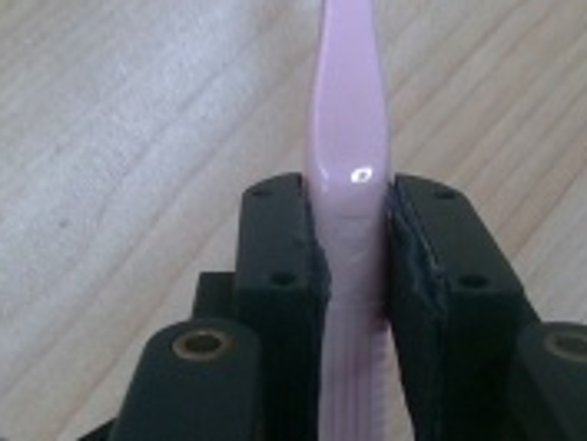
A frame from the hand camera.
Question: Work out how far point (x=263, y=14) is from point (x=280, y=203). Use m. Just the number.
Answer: 0.073

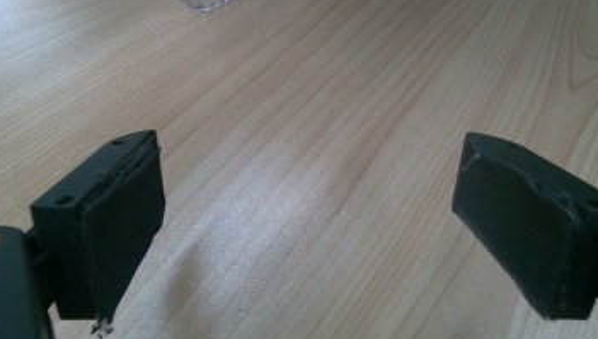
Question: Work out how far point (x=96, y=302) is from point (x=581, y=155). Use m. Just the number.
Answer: 0.190

